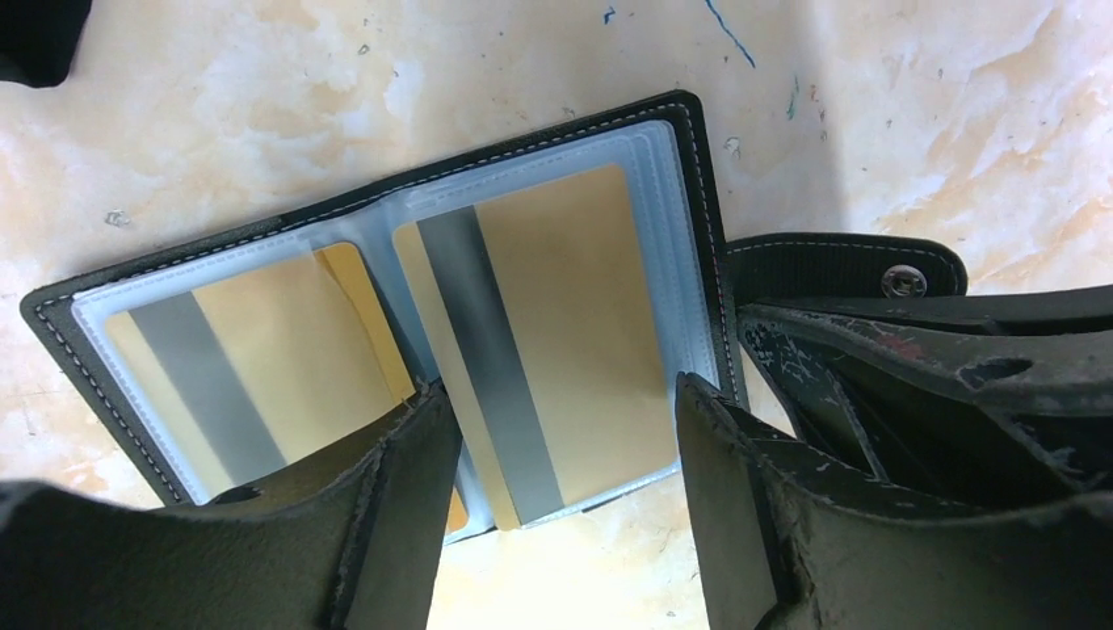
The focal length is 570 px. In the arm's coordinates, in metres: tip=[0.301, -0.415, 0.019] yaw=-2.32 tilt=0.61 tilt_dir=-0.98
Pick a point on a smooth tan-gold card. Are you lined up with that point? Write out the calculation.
Smooth tan-gold card: pixel (523, 261)
Spot straight below the gripper: (565, 388)
Gap right in the image ≈ -0.011 m
Gap up in the image ≈ 0.035 m
Image right, in the arm's axes = (cos(yaw), sin(yaw)) = (cos(-2.32), sin(-2.32)) = (-0.681, -0.732)
Image up, in the arm's axes = (-sin(yaw), cos(yaw)) = (0.732, -0.681)
Move = gap right × image right + gap up × image up = -0.011 × (-0.681, -0.732) + 0.035 × (0.732, -0.681) = (0.033, -0.016) m
Goal = tip + move = (0.301, -0.415) + (0.033, -0.016) = (0.334, -0.431) m
Distance to move = √(0.033² + (-0.016)²) = 0.037 m
Lined up (within 0.02 m)? 0.037 ≥ 0.02, so no
